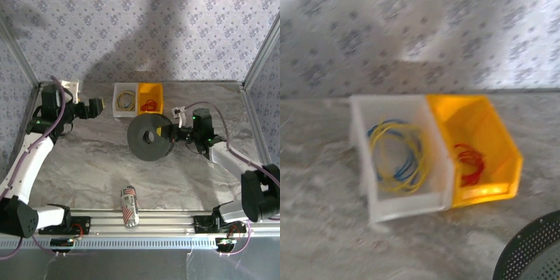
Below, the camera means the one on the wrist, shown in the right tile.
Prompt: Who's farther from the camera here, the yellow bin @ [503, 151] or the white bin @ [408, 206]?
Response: the yellow bin

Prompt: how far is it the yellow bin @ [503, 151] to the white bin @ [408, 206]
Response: 19.1 cm

